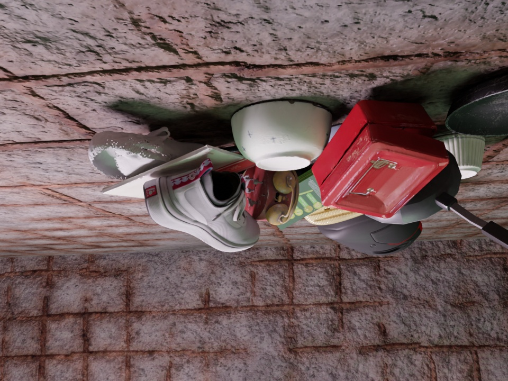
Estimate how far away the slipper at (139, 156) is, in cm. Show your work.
Edges: (88, 153), (202, 146)
True size across the line of sight ≈ 18.1 cm
Size in pixels = √((202 − 88)² + (153 − 146)²) = 114 px
Focal length ≈ 490 px
Distance = focal length × true size ÷ size in pixels = 490 × 18.1 ÷ 114 = 77.8 cm
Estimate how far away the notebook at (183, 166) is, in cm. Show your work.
Edges: (102, 191), (239, 154)
True size across the line of sight ≈ 22.9 cm
Size in pixels = √((239 − 102)² + (191 − 154)²) = 142 px
Distance = focal length × true size ÷ size in pixels = 490 × 22.9 ÷ 142 = 79.0 cm
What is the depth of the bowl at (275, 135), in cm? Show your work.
Edges: (231, 127), (331, 127)
True size across the line of sight ≈ 15.0 cm
Size in pixels = 331 − 231 = 100 px
Distance = focal length × true size ÷ size in pixels = 490 × 15.0 ÷ 100 = 73.5 cm
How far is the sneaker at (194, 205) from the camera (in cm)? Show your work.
Edges: (144, 202), (246, 202)
True size across the line of sight ≈ 16.5 cm
Size in pixels = 246 − 144 = 102 px
Distance = focal length × true size ÷ size in pixels = 490 × 16.5 ÷ 102 = 79.3 cm
